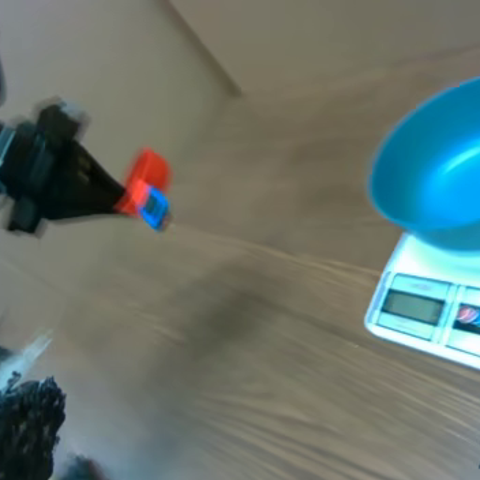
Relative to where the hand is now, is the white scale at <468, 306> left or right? That's right.
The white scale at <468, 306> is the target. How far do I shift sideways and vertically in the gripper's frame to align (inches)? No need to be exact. Move 6 in right and 5 in down.
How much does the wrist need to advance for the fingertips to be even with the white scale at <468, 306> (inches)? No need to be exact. About 10 in along the axis.
